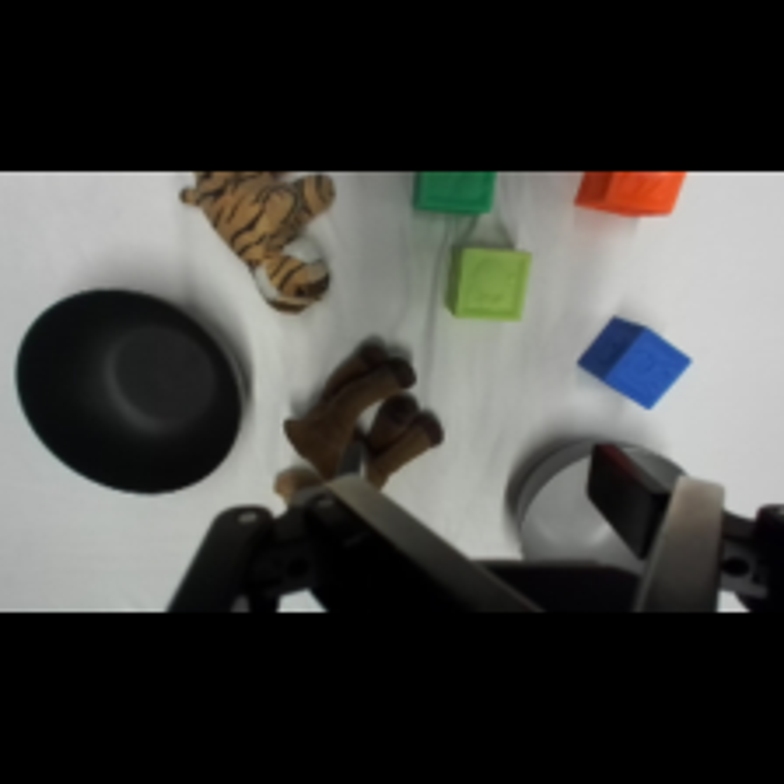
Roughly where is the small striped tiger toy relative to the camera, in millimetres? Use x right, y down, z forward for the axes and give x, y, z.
-96, -132, 306

